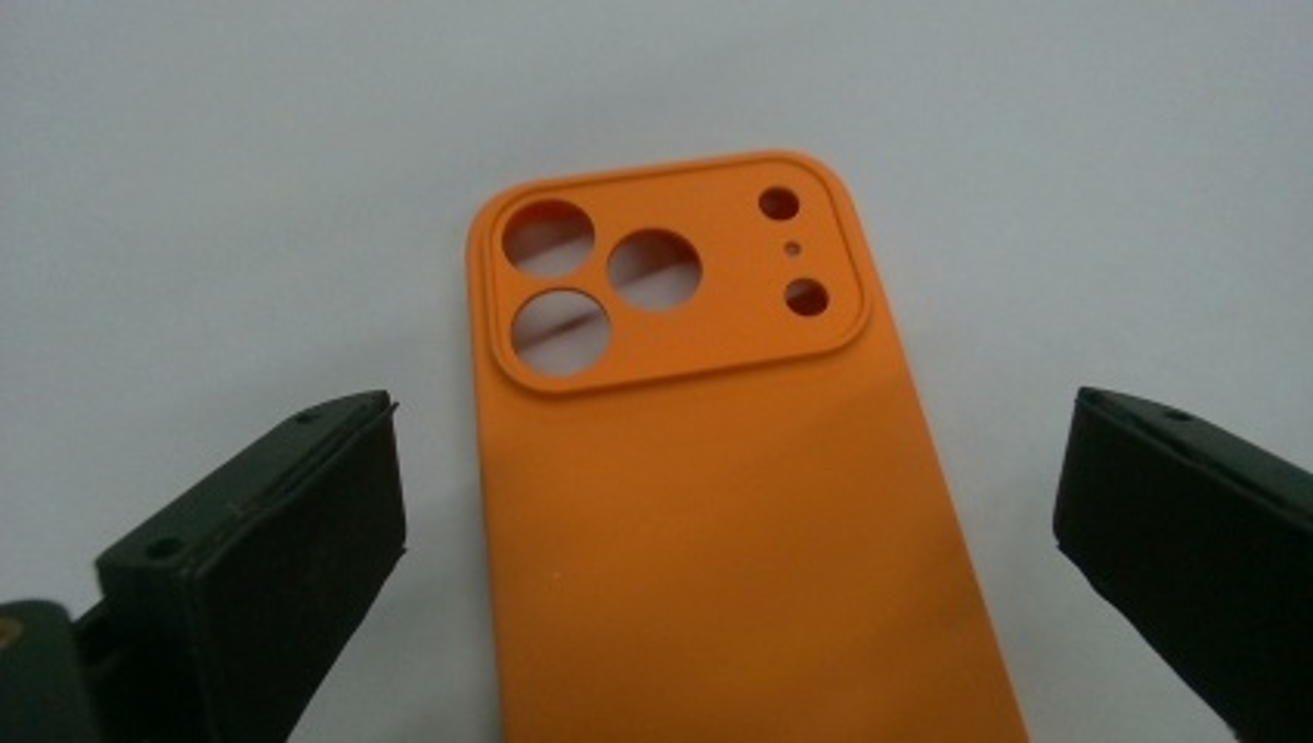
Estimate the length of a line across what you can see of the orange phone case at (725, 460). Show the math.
Real span ≈ 7.6 cm
Edges: (481, 481), (931, 444)
Span in the image = √((931 - 481)² + (481 - 444)²) = 452 px
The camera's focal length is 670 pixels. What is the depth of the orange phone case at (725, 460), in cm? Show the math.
Depth = focal length × real span / span in the image = 670 × 7.6 / 452 = 11.3 cm
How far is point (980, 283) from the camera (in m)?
0.137
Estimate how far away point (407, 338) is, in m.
0.130
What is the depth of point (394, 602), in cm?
11.2
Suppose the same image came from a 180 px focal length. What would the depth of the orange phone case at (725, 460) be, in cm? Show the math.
Depth = focal length × real span / span in the image = 180 × 7.6 / 452 = 3.0 cm
